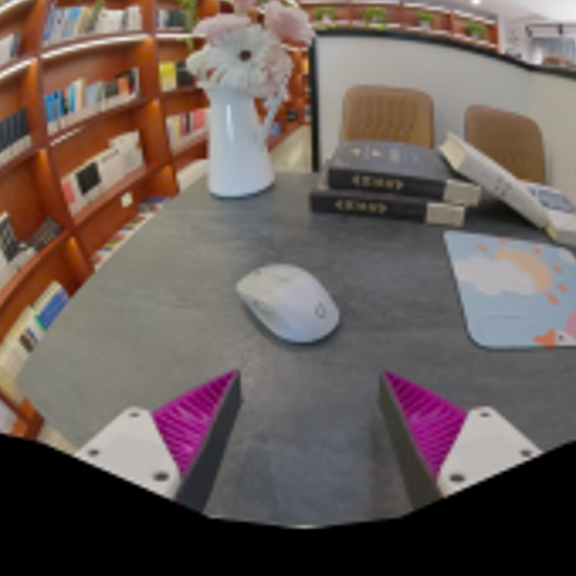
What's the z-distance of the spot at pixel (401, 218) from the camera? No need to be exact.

~0.40 m

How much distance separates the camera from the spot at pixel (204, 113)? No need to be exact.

~2.00 m

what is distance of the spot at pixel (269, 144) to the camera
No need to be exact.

~3.22 m

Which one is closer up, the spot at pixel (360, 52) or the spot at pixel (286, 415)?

The spot at pixel (286, 415)

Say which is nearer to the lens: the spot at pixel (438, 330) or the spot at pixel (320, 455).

The spot at pixel (320, 455)

